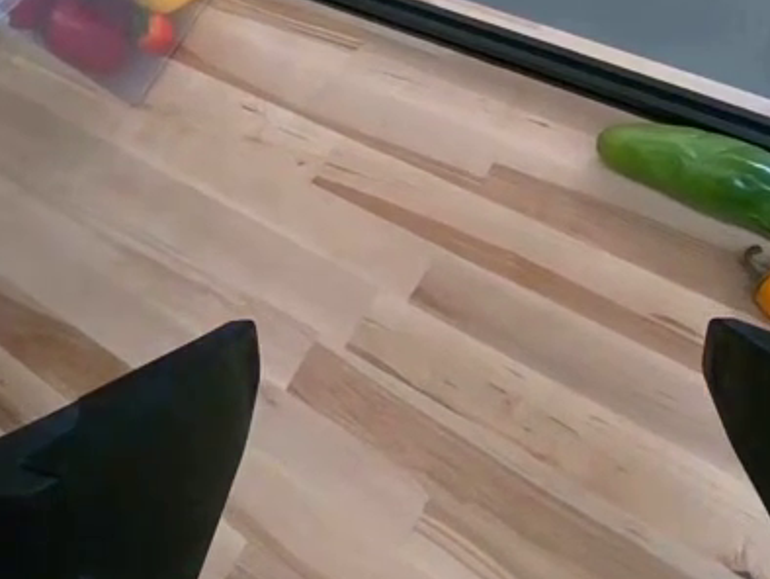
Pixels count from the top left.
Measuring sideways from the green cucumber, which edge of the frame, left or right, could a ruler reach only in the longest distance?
Left.

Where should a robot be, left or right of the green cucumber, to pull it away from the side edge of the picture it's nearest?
Left.

